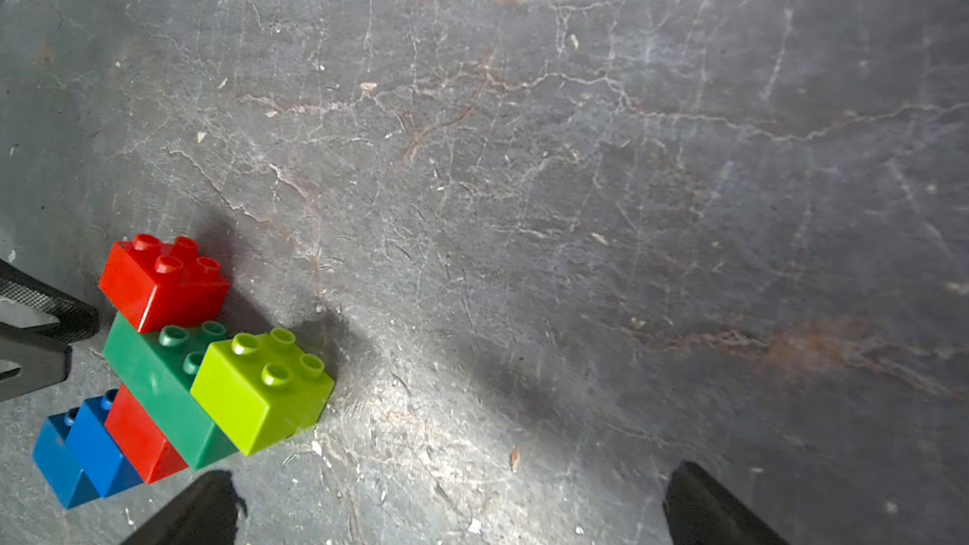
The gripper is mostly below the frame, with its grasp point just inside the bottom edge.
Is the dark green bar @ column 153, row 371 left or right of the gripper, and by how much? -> Left by 10.7 cm
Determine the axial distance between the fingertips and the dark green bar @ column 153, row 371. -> ~6.1 cm
